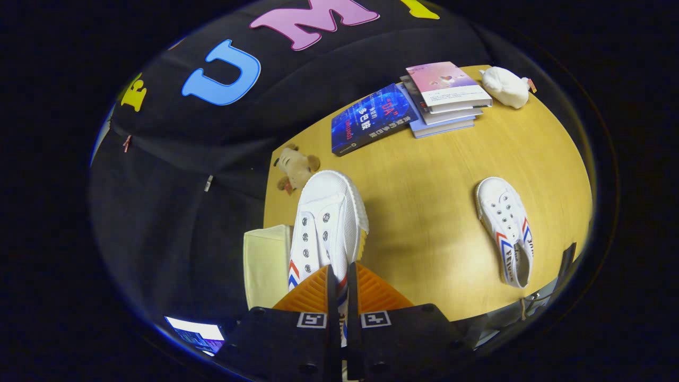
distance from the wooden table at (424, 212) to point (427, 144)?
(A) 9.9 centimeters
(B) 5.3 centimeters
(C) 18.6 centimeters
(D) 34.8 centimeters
(C) 18.6 centimeters
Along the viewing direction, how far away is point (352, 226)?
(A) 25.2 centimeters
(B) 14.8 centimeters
(B) 14.8 centimeters
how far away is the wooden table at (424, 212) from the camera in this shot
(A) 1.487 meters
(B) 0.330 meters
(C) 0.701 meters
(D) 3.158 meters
(B) 0.330 meters
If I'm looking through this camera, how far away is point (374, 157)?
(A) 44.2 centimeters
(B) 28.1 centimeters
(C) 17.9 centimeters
(A) 44.2 centimeters
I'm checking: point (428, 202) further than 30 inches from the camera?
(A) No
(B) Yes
(A) No
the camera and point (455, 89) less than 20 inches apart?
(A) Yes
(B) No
(A) Yes
